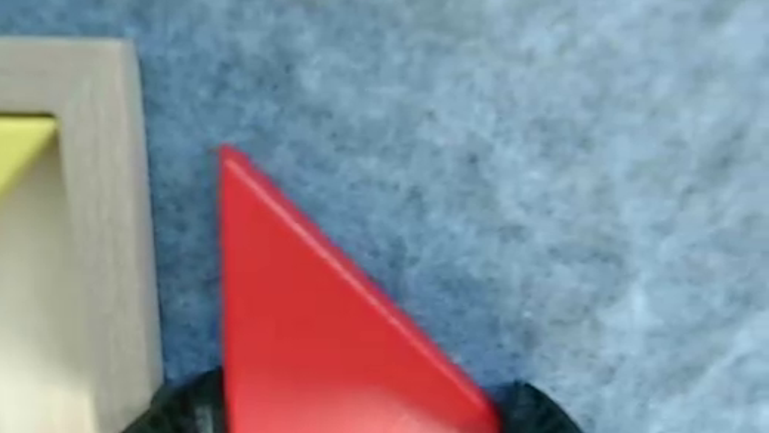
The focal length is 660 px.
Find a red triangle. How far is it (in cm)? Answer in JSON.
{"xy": [357, 421], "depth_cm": 10.9}
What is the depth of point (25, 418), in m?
0.120
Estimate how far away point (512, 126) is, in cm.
9.9
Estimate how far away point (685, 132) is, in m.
0.099
